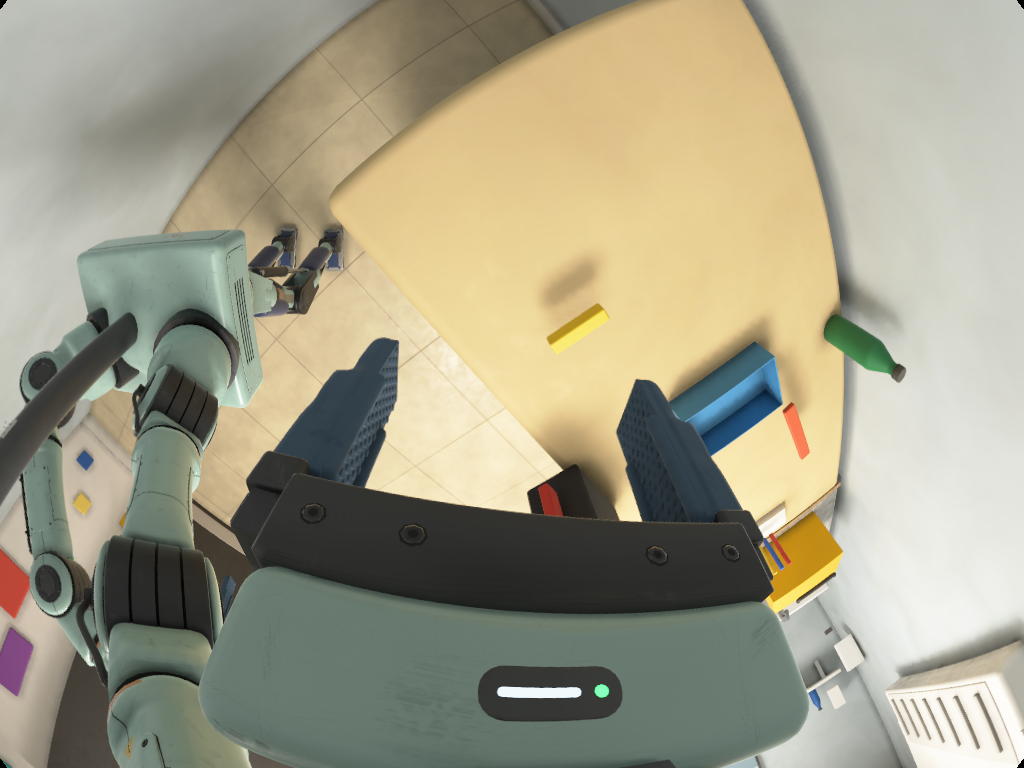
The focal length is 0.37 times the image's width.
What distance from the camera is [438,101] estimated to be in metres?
1.035

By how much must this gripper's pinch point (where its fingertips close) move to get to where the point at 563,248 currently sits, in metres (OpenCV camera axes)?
(0.071, -0.193, 0.359)

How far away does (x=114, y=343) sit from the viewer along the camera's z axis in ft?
1.110

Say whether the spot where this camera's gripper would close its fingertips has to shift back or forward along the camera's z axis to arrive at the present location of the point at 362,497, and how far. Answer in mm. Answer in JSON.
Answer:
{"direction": "back", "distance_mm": 91}

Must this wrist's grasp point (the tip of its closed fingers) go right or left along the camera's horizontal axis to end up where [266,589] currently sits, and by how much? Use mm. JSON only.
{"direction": "left", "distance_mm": 36}

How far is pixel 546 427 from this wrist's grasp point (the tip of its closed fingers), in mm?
530

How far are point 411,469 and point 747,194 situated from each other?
1.779 m

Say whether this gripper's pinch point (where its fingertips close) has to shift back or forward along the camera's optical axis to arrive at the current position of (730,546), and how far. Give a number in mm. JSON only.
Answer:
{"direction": "back", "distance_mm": 89}

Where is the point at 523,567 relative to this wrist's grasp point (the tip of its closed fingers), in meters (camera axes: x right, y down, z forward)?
(0.001, 0.027, -0.097)

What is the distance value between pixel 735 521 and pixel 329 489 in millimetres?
94

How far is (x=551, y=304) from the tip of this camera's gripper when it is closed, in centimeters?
42.3

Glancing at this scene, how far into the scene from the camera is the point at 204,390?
1.268 feet

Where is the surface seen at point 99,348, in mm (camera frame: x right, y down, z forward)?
(-580, -50, 309)

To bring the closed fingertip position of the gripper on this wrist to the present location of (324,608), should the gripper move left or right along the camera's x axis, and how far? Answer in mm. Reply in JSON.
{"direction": "left", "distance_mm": 27}

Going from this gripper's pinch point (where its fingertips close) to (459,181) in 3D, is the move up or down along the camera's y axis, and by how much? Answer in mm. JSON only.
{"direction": "up", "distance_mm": 266}

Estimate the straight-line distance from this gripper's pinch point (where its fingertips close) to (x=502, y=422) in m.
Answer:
1.616

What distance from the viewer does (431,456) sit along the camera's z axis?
1.812m

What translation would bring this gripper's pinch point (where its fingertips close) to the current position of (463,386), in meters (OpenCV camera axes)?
(-0.209, 0.009, 1.479)

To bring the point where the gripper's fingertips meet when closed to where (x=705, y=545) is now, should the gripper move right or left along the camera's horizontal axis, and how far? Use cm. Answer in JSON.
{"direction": "right", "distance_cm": 3.7}

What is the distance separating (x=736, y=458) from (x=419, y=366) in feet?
3.998
